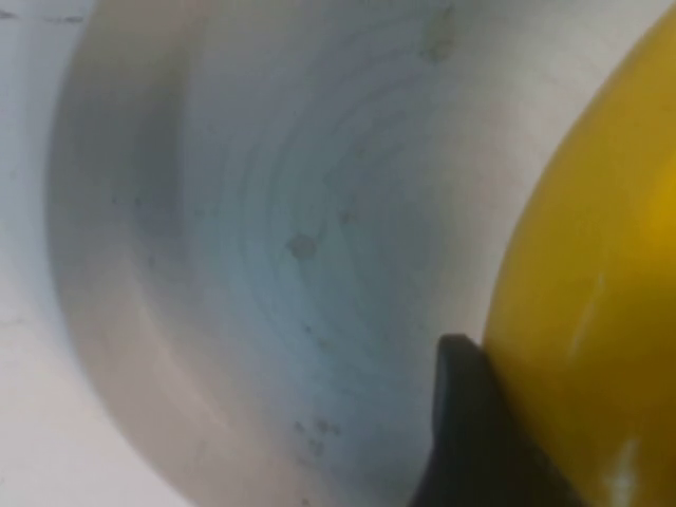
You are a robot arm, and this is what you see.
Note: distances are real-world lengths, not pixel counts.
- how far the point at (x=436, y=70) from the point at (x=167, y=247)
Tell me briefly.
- Approximately 8 cm.
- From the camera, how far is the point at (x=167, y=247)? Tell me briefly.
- 17 cm.
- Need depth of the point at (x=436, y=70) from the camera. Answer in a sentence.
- The point at (x=436, y=70) sits about 16 cm away.
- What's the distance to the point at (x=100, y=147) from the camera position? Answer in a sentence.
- The depth is 16 cm.
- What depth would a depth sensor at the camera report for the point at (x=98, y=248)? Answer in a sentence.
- I'd estimate 17 cm.
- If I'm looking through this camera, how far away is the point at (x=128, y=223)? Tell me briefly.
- Somewhere near 17 cm.
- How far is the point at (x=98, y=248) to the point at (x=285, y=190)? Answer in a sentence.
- It's about 5 cm.
